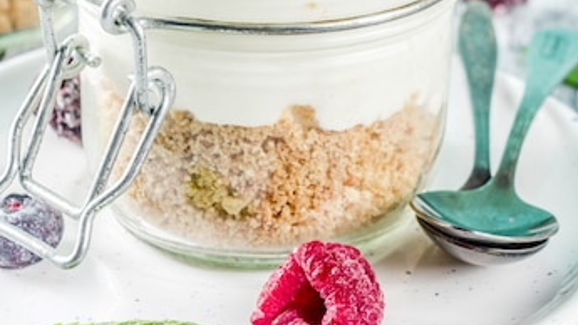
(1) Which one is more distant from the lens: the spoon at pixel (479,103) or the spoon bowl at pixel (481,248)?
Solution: The spoon
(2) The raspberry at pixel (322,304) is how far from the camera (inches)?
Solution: 14.9 in
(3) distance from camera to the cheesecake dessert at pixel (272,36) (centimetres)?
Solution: 37.9 cm
